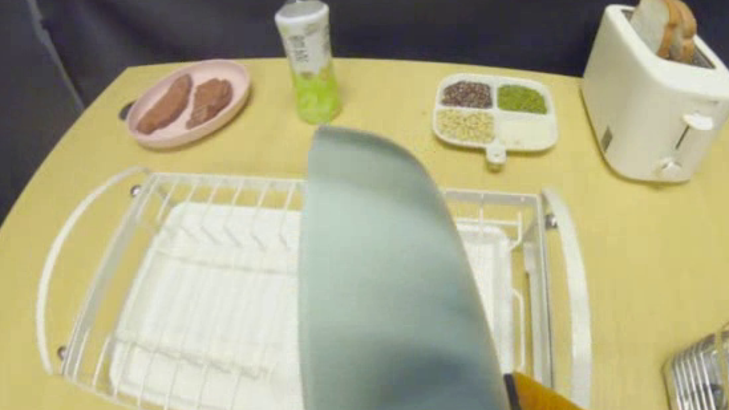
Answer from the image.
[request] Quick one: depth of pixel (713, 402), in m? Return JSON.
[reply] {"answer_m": 0.215}
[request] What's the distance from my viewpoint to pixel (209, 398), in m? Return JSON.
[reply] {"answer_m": 0.327}
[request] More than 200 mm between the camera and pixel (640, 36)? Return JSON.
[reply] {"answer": true}
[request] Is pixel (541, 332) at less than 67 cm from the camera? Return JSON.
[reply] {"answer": true}
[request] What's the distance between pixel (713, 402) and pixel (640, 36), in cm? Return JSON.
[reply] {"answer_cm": 47.0}
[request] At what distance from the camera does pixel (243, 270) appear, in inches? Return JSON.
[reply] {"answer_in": 16.4}
